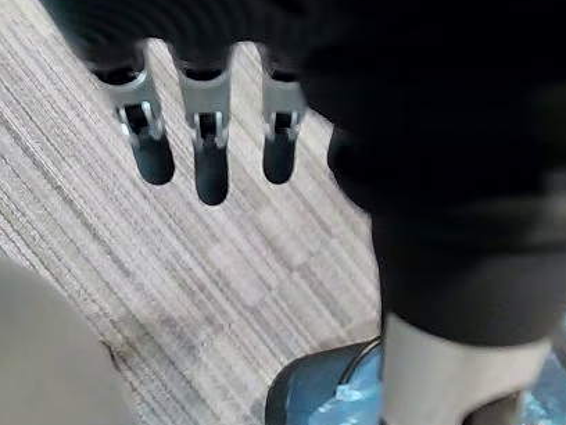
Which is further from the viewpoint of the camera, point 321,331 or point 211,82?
point 321,331

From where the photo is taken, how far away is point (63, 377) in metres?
0.15

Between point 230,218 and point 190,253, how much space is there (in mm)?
84

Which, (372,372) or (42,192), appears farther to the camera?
(42,192)

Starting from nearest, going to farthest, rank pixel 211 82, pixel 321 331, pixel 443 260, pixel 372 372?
pixel 443 260
pixel 211 82
pixel 372 372
pixel 321 331

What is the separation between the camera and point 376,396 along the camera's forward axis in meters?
0.31

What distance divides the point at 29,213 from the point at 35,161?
0.240 ft

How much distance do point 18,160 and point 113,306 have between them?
23.1cm

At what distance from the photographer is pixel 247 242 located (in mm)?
638

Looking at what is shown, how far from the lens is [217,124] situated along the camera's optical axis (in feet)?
0.49

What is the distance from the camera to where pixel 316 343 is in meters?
0.62

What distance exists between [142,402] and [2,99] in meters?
0.45

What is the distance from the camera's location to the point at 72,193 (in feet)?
1.86

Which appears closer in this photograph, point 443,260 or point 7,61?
point 443,260

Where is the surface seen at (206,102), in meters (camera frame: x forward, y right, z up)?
(0.136, -0.024, 0.034)

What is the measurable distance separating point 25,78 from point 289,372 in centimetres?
54.7

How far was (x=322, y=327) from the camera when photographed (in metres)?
0.64

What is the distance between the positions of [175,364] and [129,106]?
0.48m

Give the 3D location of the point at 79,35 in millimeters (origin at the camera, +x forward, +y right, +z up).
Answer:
(80, -37, 32)

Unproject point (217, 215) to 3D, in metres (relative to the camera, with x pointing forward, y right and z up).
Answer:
(0.635, -0.098, -0.006)

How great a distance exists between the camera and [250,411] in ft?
1.82

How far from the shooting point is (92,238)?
1.822ft

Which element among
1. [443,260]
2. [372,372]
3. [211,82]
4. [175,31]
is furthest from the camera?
[372,372]
